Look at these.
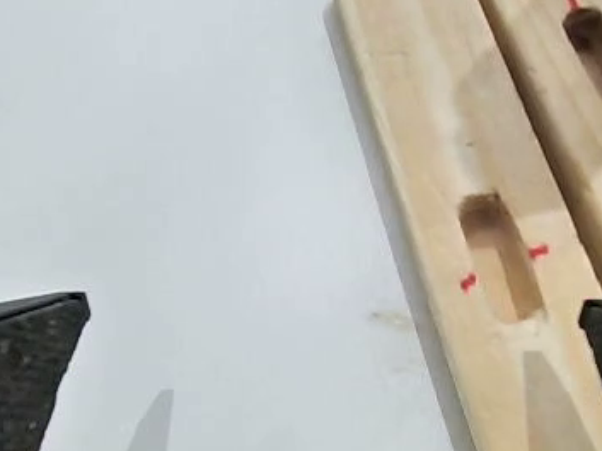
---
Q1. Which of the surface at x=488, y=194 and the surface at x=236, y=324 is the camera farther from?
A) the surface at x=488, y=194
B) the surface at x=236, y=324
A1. B

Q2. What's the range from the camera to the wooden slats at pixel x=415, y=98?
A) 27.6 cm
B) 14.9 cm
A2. B

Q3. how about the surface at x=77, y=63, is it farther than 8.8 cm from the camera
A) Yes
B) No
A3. A

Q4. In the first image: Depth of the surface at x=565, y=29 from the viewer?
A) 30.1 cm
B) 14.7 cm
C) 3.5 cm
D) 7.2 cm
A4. B

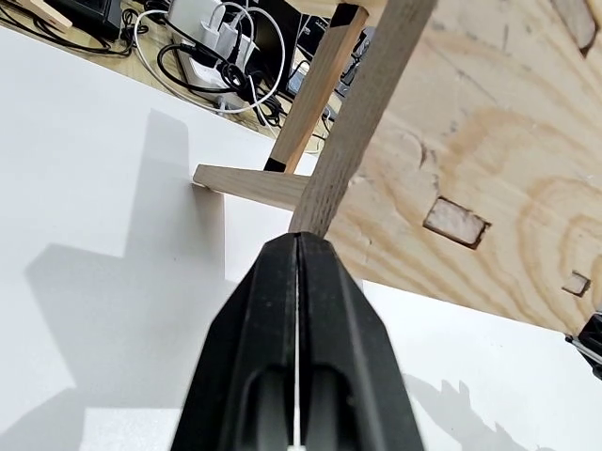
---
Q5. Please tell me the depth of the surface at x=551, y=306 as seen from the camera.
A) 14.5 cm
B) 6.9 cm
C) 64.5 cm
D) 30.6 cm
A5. A

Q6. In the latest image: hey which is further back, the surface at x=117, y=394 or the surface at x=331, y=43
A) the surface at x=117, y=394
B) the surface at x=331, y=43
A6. B

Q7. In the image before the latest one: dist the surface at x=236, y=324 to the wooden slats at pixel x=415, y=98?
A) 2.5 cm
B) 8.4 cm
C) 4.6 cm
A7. B

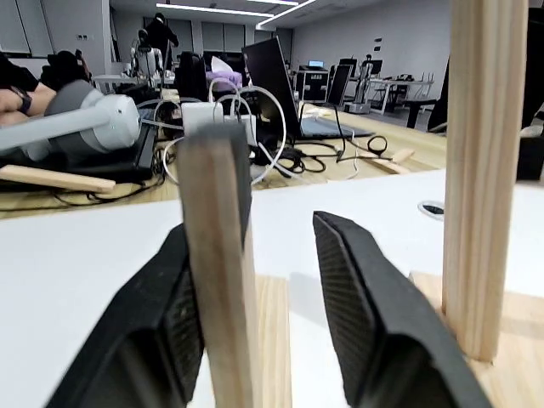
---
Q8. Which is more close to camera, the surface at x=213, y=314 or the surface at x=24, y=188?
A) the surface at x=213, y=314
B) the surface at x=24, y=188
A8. A

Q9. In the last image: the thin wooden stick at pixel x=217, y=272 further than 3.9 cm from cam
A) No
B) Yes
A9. B

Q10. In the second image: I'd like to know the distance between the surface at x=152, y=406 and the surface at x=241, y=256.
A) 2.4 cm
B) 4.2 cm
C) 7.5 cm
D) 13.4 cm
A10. D

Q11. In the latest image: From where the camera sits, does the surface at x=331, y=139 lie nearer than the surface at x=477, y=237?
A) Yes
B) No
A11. B

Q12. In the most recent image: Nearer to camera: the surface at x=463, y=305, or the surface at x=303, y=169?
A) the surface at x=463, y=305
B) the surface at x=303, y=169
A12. A

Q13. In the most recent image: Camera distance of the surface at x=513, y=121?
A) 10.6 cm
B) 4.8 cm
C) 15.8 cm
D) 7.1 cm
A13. A

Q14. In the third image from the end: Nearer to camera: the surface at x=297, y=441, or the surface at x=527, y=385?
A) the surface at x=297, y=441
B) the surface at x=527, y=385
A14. B

